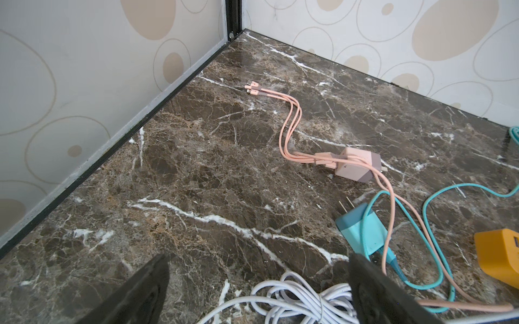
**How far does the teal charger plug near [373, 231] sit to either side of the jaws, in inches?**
right by 5.4

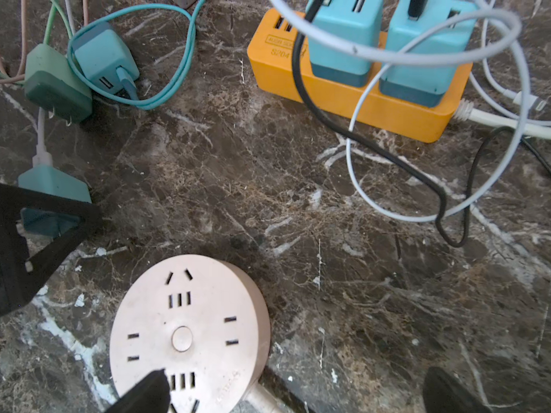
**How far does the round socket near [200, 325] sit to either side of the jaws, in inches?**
left by 2.3

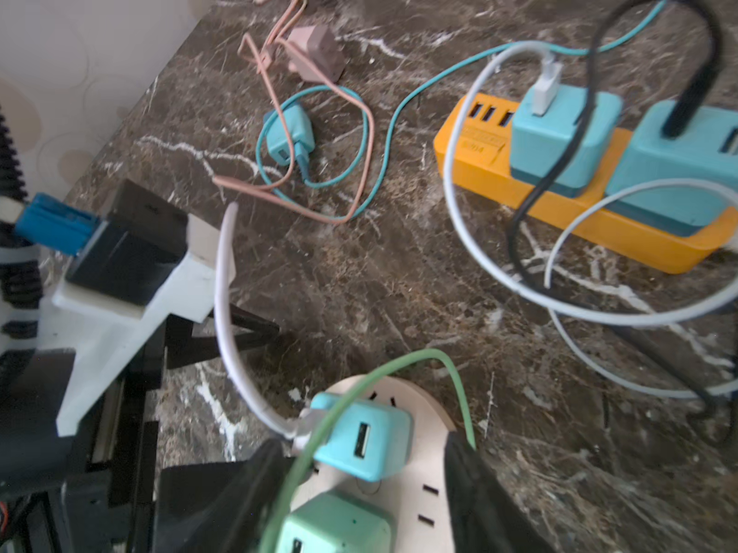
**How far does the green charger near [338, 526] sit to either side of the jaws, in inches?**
left by 0.4

